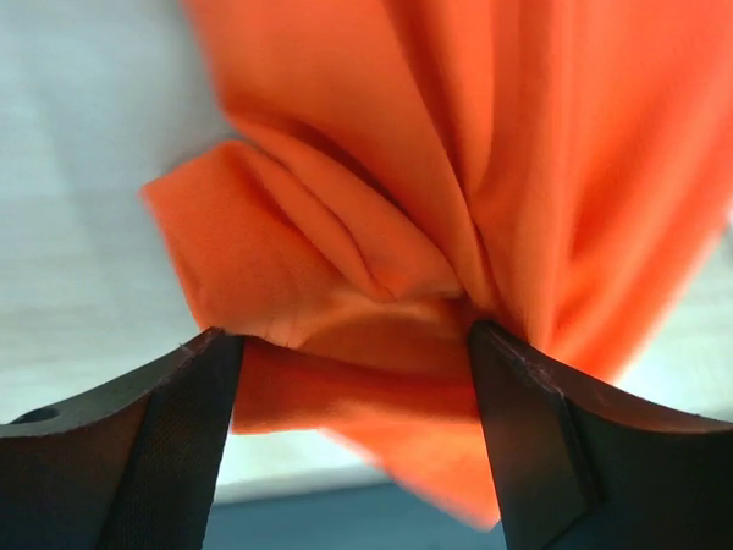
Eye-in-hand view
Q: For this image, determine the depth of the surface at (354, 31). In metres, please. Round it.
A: 0.10 m
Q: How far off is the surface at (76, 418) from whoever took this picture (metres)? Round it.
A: 0.07 m
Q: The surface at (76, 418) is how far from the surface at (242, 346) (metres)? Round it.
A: 0.07 m
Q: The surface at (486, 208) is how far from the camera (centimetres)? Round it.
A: 12 cm
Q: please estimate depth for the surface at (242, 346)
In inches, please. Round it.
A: 6 in
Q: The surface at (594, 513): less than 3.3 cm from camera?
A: no
